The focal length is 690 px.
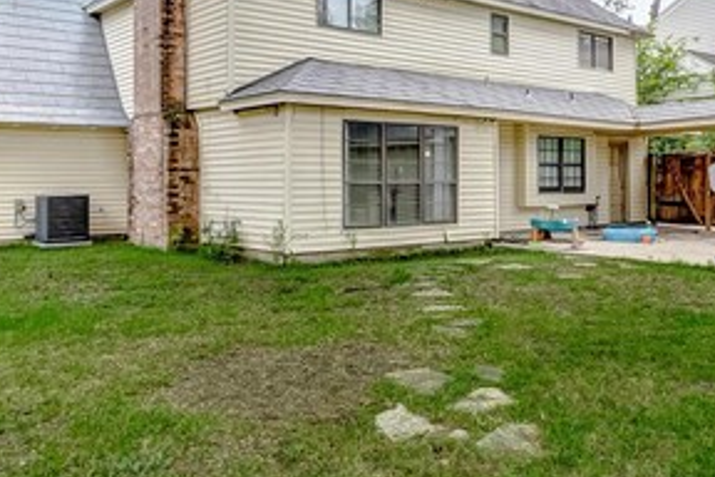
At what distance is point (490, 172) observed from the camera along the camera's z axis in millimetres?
12545

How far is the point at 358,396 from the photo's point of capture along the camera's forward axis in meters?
4.56

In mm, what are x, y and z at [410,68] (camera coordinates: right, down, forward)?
(1033, -3270, 12722)

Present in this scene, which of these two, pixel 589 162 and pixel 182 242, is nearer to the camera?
pixel 182 242

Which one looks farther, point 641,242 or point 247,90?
point 641,242

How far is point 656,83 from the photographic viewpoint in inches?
787

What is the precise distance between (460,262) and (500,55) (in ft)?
19.3

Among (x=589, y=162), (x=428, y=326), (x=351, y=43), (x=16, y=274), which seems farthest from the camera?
(x=589, y=162)

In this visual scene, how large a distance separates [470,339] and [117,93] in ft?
35.6

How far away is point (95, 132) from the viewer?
535 inches

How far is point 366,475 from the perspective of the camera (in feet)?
11.2

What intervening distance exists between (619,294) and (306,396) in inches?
181

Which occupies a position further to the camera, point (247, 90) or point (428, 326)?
point (247, 90)

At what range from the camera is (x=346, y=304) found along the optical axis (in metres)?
7.46

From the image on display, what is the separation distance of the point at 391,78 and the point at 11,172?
717 centimetres

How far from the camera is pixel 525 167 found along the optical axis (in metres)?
14.0

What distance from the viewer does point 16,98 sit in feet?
42.1

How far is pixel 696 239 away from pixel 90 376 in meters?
12.5

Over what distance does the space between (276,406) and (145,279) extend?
5.12 metres

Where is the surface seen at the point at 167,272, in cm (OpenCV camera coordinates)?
(-255, 39, 967)

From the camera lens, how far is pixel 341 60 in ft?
39.4

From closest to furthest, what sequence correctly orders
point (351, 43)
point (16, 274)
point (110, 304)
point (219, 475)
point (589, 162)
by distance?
point (219, 475) → point (110, 304) → point (16, 274) → point (351, 43) → point (589, 162)

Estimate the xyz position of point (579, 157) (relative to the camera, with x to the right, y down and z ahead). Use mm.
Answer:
(5098, -1879, 15309)
